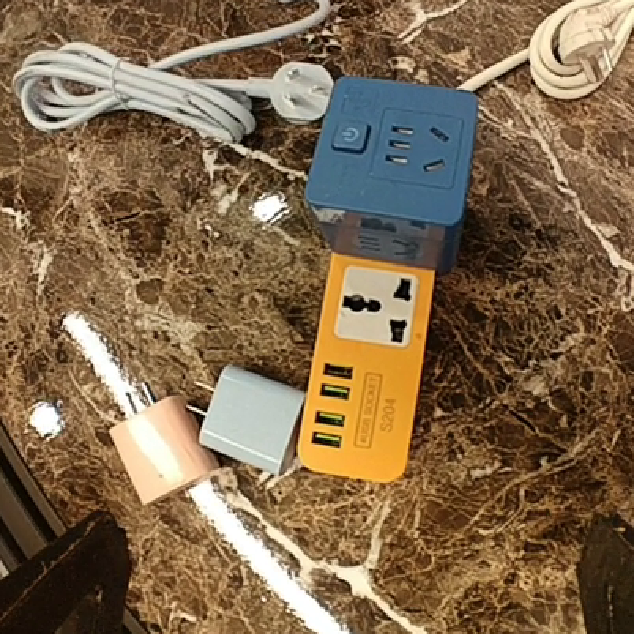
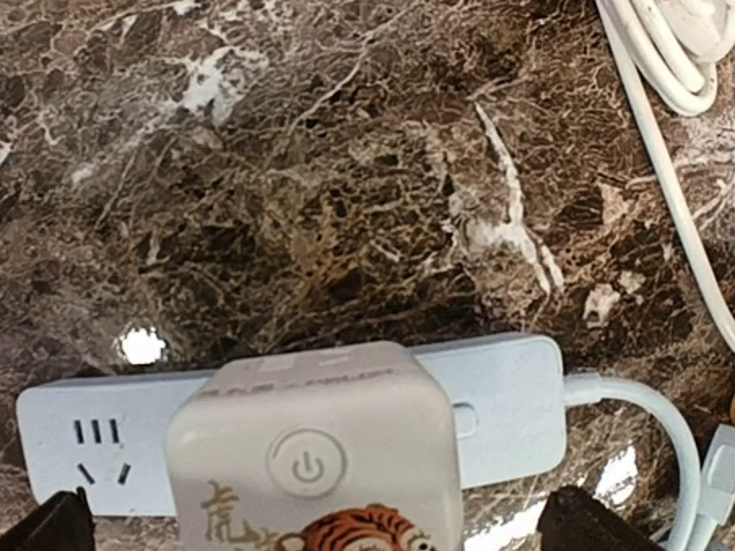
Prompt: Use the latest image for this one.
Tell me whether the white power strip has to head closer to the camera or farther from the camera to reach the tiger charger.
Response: closer

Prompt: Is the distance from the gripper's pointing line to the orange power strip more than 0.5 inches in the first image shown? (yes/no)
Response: yes

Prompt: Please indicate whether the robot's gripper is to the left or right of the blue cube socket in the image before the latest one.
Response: left

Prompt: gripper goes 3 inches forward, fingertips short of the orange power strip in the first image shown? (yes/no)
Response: yes

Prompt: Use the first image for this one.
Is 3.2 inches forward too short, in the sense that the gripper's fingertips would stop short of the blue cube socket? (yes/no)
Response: yes

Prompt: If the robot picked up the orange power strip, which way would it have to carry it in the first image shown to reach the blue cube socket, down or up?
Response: up

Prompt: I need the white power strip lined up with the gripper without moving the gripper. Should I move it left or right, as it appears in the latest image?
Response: right

